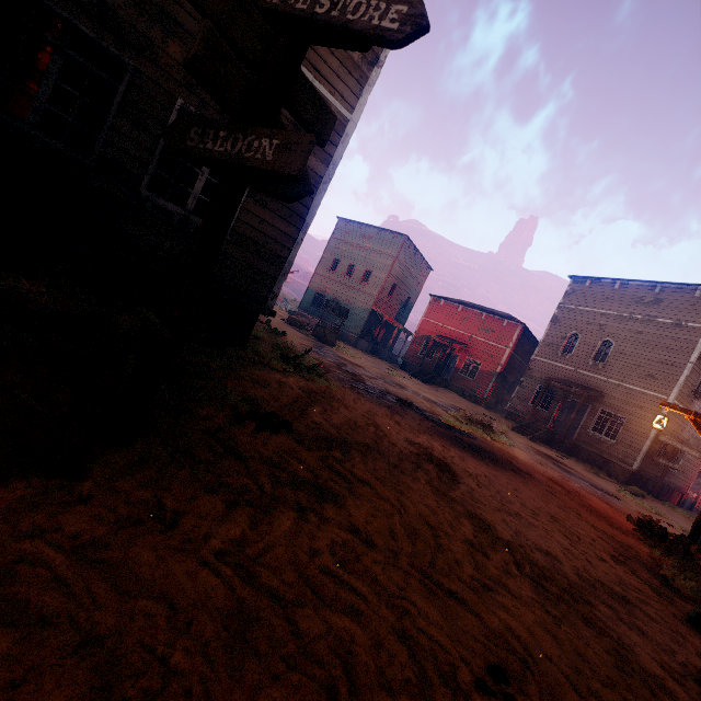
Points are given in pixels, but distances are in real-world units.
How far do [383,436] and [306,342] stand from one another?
10109 millimetres

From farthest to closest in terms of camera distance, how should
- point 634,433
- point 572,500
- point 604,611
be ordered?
point 634,433 > point 572,500 > point 604,611

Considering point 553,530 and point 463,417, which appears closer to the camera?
point 553,530

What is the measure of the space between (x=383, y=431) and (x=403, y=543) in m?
3.34

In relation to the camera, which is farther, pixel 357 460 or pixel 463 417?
pixel 463 417

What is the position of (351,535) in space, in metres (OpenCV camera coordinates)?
(0.00, 1.35, 2.55)

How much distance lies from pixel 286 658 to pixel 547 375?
25.6 meters

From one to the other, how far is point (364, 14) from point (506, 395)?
101 ft

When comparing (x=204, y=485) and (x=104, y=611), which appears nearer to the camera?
(x=104, y=611)

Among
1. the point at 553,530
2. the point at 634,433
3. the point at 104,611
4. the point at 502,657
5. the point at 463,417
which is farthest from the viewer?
the point at 634,433

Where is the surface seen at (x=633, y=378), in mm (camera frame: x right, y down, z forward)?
(15601, 1539, 19312)

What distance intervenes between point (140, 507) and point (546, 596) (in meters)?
3.32

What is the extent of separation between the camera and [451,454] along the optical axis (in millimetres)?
6836

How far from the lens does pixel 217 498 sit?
7.29 ft

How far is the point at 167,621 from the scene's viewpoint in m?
1.37

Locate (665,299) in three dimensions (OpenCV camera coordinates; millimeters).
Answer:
(17449, -2822, 19422)

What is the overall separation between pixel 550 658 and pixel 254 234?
21.7 feet

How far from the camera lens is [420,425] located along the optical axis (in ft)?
27.5

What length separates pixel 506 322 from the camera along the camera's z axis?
2645cm

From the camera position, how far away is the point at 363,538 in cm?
262

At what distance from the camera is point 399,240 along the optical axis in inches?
1259

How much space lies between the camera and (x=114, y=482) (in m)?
1.98

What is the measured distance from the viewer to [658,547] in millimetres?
7020
